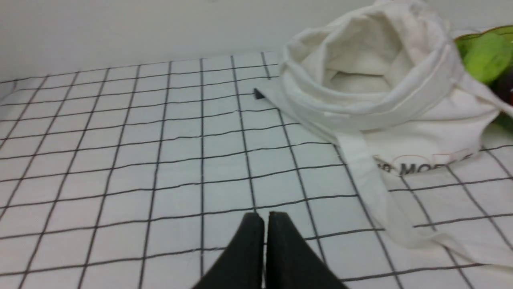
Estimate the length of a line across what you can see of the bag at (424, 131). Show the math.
True span ≈ 14.4 cm
Edges: (359, 191), (479, 82)
Span in pixels = √((479 - 359)² + (191 - 82)²) = 162 px
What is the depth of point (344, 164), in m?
0.355
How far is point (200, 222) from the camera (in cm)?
31.1
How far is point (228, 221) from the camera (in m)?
0.311
